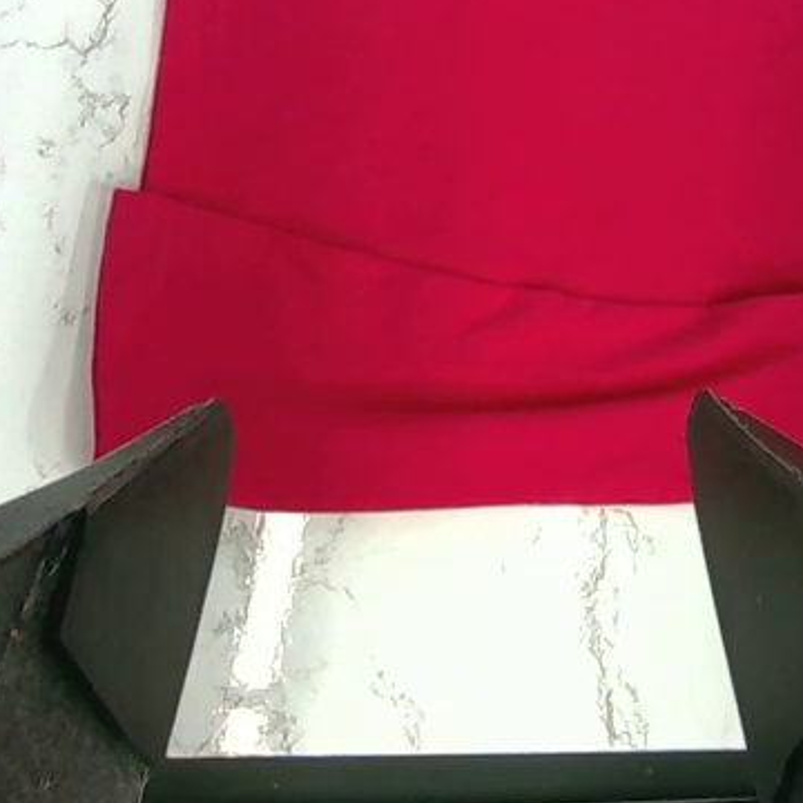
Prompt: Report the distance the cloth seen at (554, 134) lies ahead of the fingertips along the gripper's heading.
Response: Approx. 0.230 metres.

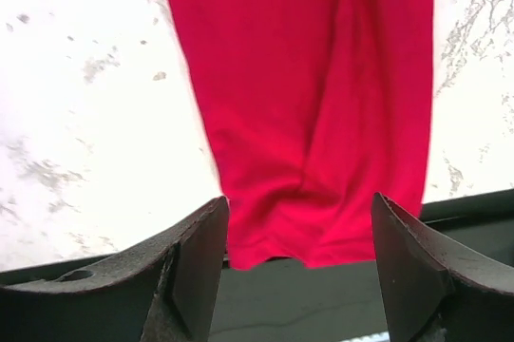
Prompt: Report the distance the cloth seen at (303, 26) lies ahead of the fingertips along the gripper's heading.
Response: Approx. 0.160 metres.

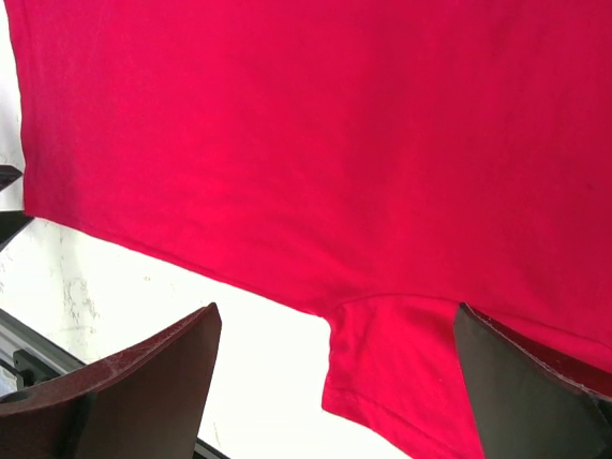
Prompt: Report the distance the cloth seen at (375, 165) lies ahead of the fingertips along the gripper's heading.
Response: Approx. 0.113 metres.

